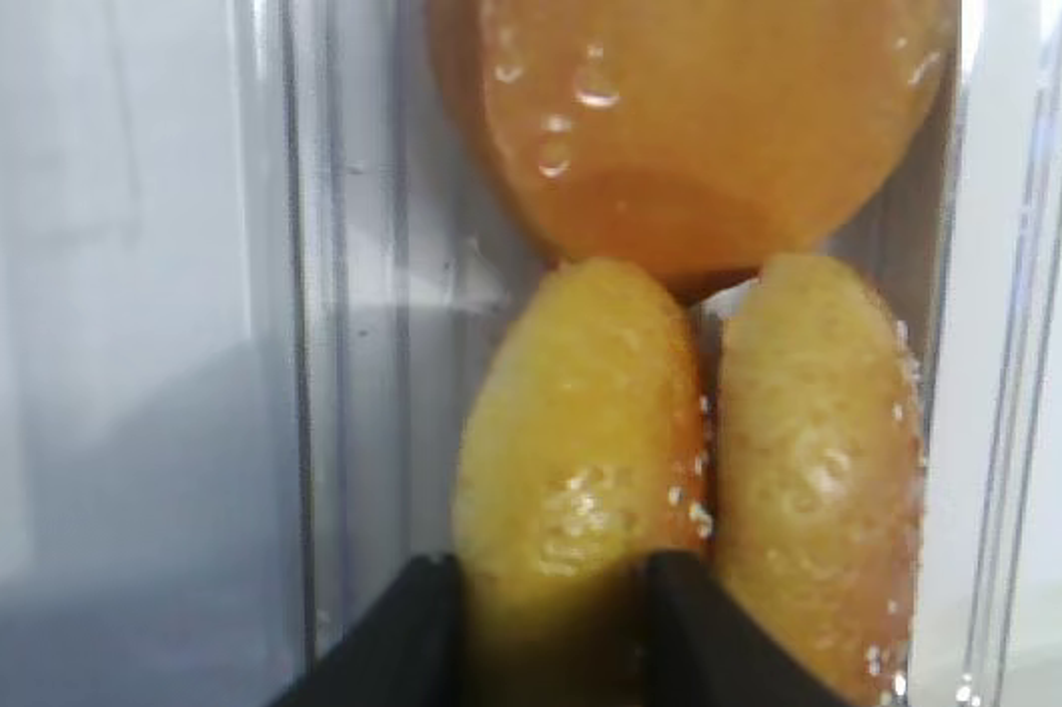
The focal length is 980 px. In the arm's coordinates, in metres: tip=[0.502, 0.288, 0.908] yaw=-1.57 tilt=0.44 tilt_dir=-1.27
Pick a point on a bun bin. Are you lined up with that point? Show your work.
Bun bin: pixel (309, 401)
Going straight down, the gripper lands at: (550, 661)
Offset right in the picture: about -0.013 m
Offset up in the picture: about 0.020 m
Picture right, in the arm's axes = (cos(yaw), sin(yaw)) = (cos(-1.57), sin(-1.57)) = (0.001, -1.000)
Picture up, in the arm's axes = (-sin(yaw), cos(yaw)) = (1.000, 0.001)
Move = offset right * picture right + offset up * picture up = -0.013 * (0.001, -1.000) + 0.020 * (1.000, 0.001) = (0.020, 0.013) m
New position = tip + move = (0.502, 0.288) + (0.020, 0.013) = (0.522, 0.301) m
Length of the move = sqrt(0.020^2 + 0.013^2) = 0.024 m
Lined up (within 0.02 m)? 0.024 >= 0.02, so no
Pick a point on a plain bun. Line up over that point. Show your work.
Plain bun: pixel (690, 121)
Going straight down, the gripper lands at: (550, 661)
Offset right in the picture: about 0.046 m
Offset up in the picture: about 0.067 m
Picture right, in the arm's axes = (cos(yaw), sin(yaw)) = (cos(-1.57), sin(-1.57)) = (0.001, -1.000)
Picture up, in the arm's axes = (-sin(yaw), cos(yaw)) = (1.000, 0.001)
Move = offset right * picture right + offset up * picture up = 0.046 * (0.001, -1.000) + 0.067 * (1.000, 0.001) = (0.067, -0.046) m
New position = tip + move = (0.502, 0.288) + (0.067, -0.046) = (0.569, 0.242) m
Length of the move = sqrt(0.067^2 + (-0.046)^2) = 0.081 m
Lined up before moving (within 0.02 m)? 0.081 >= 0.02, so no
